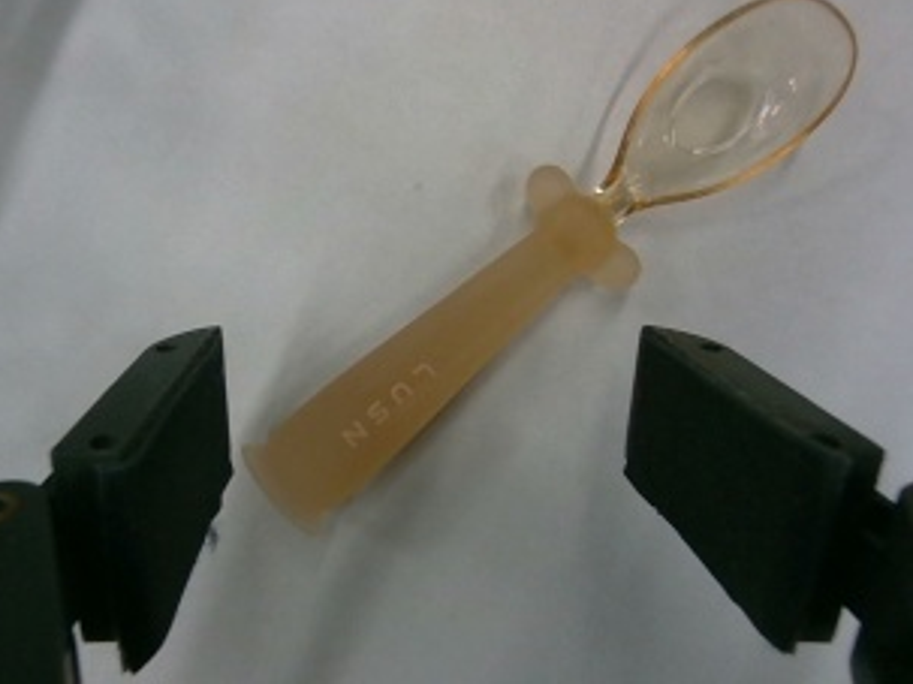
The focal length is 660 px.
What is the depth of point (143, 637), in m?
0.068
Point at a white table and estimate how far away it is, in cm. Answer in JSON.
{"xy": [236, 143], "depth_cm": 12.9}
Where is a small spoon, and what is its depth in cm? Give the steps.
Position in the image: (558, 257)
Edges: (265, 492), (839, 13)
Span in pixels = √((839 - 265)² + (492 - 13)²) = 748 px
Real span ≈ 14.5 cm
Depth = focal length · real span / span in pixels = 660 · 14.5 / 748 = 12.8 cm
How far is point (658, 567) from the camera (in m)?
0.129
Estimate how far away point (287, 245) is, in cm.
12.9
